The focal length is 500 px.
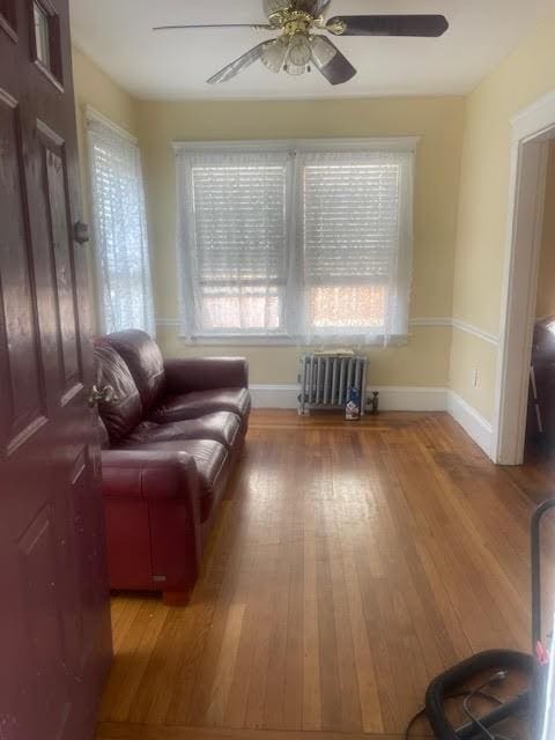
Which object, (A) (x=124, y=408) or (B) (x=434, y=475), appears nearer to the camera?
(A) (x=124, y=408)

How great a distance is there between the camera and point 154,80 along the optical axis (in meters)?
3.82

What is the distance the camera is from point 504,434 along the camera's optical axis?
341cm

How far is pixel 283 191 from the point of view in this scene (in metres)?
4.32

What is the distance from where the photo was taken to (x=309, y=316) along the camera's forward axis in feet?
14.9

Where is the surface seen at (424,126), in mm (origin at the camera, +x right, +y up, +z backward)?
(1258, 2076, -4230)

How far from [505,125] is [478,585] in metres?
2.92

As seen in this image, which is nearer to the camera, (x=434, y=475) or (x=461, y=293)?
(x=434, y=475)

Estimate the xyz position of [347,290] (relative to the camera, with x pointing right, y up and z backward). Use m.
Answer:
(0.63, 0.71, -4.48)

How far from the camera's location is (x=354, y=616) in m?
1.98

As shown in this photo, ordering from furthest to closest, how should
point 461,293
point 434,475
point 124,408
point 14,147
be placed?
point 461,293 → point 434,475 → point 124,408 → point 14,147

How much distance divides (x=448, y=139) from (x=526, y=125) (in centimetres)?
137

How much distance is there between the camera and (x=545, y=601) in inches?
79.5

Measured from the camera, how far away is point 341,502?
2.93 meters

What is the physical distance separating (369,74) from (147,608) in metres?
3.79

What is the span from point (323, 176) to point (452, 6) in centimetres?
173

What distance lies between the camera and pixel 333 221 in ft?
14.3

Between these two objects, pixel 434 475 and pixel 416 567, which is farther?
pixel 434 475

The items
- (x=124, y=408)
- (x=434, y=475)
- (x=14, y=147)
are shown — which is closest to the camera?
(x=14, y=147)

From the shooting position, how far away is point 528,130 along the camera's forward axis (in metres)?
2.94

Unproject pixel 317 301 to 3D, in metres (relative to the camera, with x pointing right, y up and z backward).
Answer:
(0.36, 0.63, -4.52)

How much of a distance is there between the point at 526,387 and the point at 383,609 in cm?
202

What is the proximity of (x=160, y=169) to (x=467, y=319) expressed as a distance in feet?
9.73
